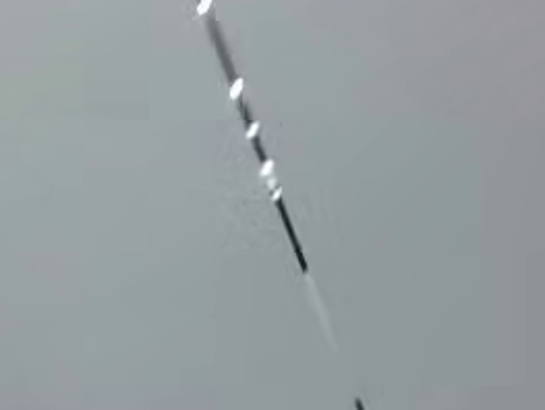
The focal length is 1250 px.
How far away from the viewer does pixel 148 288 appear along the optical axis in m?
0.821

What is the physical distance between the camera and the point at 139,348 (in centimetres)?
81.7

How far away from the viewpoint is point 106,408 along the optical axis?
81.3cm

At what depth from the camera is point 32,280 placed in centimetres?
82.2

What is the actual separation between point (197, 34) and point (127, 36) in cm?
4.7

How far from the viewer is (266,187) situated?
2.710 ft

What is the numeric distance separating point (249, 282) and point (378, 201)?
3.92 inches

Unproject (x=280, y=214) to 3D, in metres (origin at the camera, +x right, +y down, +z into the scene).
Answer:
(0.005, 0.006, 0.827)

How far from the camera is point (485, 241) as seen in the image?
2.678 feet

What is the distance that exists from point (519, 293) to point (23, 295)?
0.322m

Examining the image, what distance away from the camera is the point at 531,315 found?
80.9 cm

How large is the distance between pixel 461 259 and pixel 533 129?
0.097 metres

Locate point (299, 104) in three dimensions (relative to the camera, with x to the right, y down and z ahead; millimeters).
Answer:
(18, -67, 834)

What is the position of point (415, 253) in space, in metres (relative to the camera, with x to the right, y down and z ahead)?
(0.093, 0.032, 0.818)

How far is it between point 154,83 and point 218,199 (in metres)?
0.089

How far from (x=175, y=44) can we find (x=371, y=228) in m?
0.180

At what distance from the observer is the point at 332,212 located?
32.43 inches

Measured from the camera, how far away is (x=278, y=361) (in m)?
0.813
